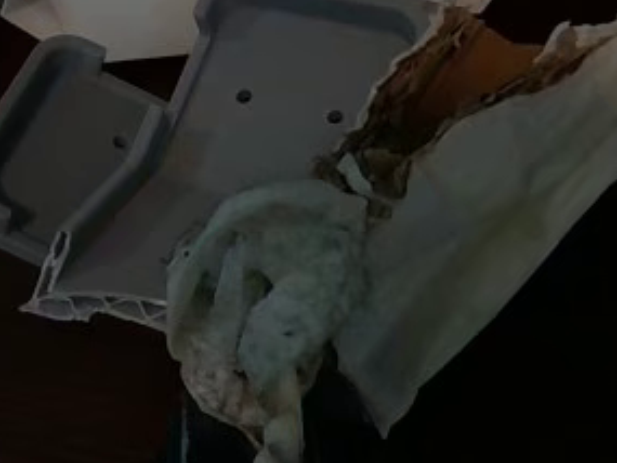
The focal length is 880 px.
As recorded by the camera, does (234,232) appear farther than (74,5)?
No

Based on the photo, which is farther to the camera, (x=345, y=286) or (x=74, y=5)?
(x=74, y=5)

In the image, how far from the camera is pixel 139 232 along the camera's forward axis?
0.176 meters

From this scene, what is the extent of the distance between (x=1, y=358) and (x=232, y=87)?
0.077 metres

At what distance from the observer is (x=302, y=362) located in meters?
0.085

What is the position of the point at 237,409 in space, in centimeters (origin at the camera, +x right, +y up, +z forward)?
(-0.7, -1.7, 8.2)

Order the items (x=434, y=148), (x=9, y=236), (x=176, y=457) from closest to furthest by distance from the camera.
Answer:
(x=176, y=457)
(x=434, y=148)
(x=9, y=236)

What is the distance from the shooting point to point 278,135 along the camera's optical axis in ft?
0.617

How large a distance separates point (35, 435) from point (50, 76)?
8.3 cm

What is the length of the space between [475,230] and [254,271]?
3.2cm

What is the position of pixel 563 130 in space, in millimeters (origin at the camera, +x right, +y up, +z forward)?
(31, 13, 116)

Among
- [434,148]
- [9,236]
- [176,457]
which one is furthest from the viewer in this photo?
[9,236]

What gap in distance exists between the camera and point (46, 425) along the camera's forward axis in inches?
6.53

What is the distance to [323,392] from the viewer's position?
0.276 ft

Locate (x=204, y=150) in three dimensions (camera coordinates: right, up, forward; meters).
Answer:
(-0.023, 0.017, 0.187)

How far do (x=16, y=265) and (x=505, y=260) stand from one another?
124 mm

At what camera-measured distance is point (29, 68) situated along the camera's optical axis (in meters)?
0.193

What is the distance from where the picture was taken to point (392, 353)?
100 mm

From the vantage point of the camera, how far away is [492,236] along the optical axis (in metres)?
0.110

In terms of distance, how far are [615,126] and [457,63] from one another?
0.021 metres

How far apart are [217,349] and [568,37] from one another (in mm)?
68

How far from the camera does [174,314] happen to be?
8.7cm

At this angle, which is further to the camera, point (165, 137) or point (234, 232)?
point (165, 137)
